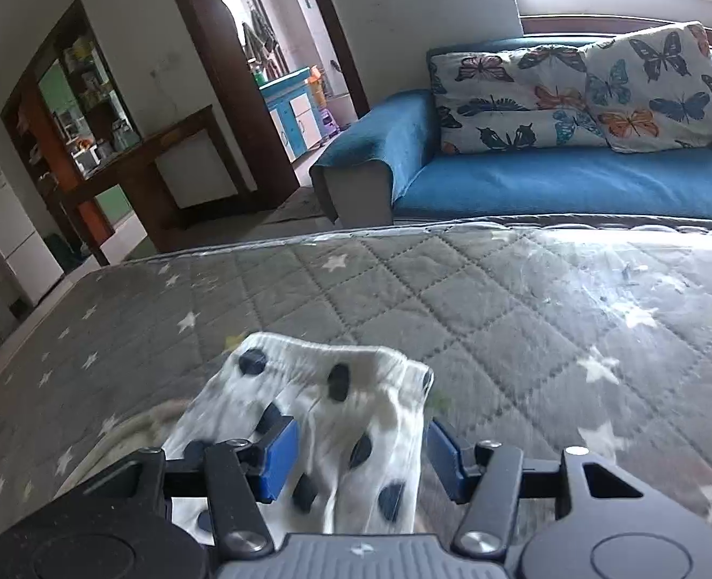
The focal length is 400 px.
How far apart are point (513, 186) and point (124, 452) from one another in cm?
106.1

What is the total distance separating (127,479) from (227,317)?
25.7cm

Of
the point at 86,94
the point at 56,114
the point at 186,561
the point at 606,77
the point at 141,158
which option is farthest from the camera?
the point at 56,114

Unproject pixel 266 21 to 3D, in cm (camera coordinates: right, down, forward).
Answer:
(-81.0, -246.7, 298.3)

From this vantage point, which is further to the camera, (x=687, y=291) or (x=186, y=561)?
(x=687, y=291)

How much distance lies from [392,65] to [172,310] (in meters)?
1.609

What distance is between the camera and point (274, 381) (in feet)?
0.700

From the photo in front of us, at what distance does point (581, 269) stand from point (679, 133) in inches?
49.14

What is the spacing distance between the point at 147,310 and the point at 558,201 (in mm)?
942

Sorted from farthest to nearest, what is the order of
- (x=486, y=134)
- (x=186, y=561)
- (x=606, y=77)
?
(x=486, y=134)
(x=606, y=77)
(x=186, y=561)

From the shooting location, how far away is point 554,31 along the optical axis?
1.283m

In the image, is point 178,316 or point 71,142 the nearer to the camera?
point 178,316

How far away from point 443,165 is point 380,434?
1.183m

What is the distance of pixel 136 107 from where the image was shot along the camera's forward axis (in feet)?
7.167

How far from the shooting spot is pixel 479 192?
103.0 cm

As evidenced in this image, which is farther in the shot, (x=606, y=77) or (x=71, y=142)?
(x=71, y=142)

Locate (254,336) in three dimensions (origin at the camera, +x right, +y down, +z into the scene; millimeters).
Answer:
(-61, 28, 235)

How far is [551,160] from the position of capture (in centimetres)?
108.5

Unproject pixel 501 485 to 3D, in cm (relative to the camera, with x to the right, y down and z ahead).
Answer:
(3.0, 3.9, 6.9)

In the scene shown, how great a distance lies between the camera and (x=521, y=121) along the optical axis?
3.963 feet

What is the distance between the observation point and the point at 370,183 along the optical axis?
3.510ft

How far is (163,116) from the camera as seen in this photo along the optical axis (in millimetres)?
2176

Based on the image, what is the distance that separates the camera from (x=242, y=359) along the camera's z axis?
0.738 feet
